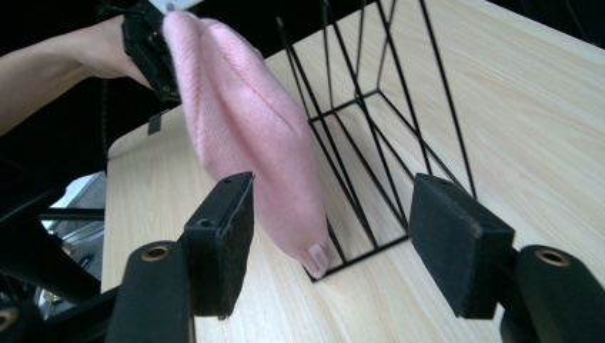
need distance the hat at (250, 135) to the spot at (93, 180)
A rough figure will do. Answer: 165 cm
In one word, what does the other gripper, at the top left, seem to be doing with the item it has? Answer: hanging
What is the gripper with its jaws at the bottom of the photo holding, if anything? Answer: nothing
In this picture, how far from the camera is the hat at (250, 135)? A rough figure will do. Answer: 19 cm
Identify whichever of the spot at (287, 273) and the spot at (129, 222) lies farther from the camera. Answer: the spot at (129, 222)
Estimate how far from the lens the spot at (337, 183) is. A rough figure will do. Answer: 33 cm
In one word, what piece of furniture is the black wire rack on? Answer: table
